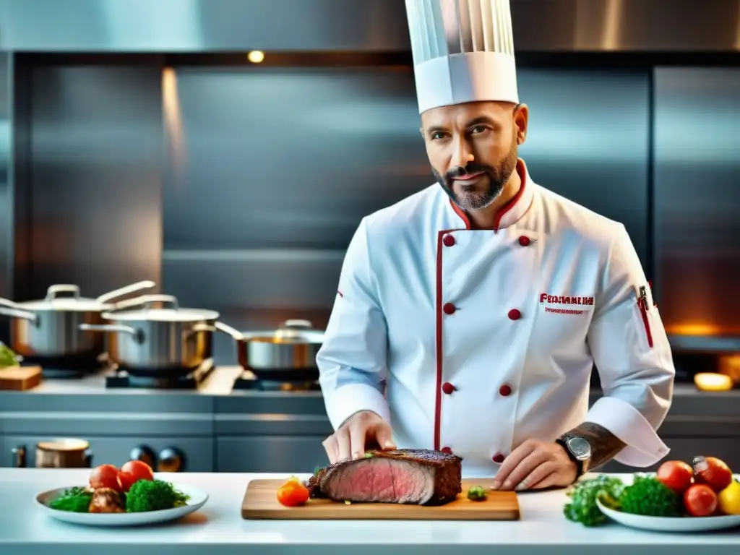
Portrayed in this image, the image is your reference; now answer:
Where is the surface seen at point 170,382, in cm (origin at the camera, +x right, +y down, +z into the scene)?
(-74, 39, 402)

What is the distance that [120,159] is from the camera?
4.63m

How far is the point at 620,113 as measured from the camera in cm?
438

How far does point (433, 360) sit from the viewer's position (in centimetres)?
267

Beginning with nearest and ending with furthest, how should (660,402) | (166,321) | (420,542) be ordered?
1. (420,542)
2. (660,402)
3. (166,321)

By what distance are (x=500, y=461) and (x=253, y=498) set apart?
2.43ft

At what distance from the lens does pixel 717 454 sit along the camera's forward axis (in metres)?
3.93

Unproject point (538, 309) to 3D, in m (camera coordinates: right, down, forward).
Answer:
(0.41, 0.08, 2.61)

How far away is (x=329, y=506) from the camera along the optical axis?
6.79ft

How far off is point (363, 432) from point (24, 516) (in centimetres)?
75

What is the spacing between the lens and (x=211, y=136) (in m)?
4.58

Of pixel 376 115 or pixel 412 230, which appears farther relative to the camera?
pixel 376 115

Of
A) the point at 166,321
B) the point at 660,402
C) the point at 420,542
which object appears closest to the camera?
the point at 420,542

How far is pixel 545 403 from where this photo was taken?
8.64ft

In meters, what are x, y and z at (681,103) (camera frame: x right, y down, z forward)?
(1.22, -0.68, 4.23)

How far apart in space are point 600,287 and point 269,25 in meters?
2.07

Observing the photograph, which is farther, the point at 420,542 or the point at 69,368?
the point at 69,368

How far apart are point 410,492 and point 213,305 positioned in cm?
262

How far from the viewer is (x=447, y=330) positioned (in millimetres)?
2652

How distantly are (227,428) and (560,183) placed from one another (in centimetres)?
168

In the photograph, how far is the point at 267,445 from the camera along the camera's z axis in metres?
3.93

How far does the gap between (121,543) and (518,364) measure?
1.11 meters

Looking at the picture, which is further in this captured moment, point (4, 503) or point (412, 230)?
point (412, 230)
